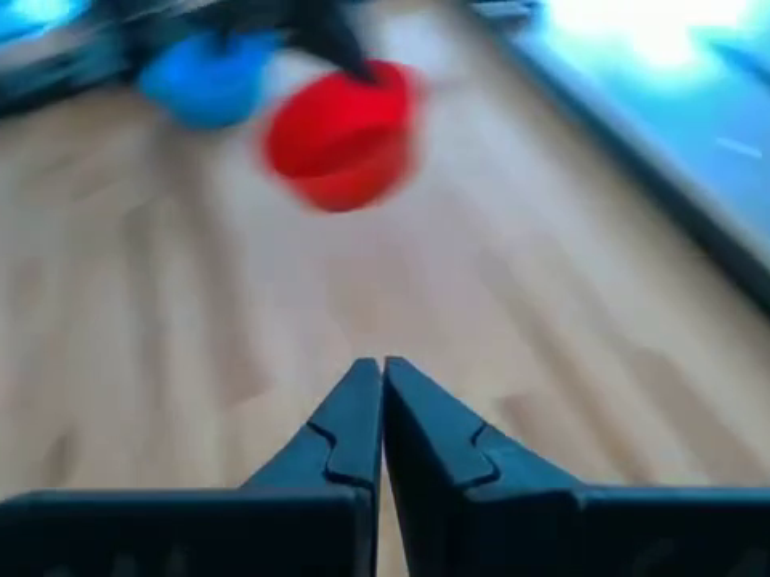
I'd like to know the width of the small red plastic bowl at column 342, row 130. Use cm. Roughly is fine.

That'd be about 11 cm.

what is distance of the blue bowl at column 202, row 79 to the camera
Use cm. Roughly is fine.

Approximately 56 cm.

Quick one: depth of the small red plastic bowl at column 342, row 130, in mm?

Depth: 386 mm.

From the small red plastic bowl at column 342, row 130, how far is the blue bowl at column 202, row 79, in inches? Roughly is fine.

They're about 10 in apart.

